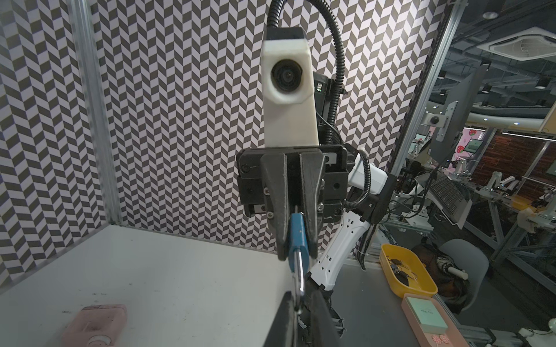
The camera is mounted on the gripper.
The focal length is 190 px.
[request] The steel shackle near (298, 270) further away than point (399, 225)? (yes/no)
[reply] no
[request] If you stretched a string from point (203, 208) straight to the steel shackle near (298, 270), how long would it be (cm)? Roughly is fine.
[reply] roughly 79 cm
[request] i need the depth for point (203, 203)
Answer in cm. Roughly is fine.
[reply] roughly 77 cm
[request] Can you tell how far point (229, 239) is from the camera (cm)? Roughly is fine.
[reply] roughly 83 cm
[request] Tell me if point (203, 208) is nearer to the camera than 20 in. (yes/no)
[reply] no
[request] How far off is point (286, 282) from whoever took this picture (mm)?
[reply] roughly 664 mm
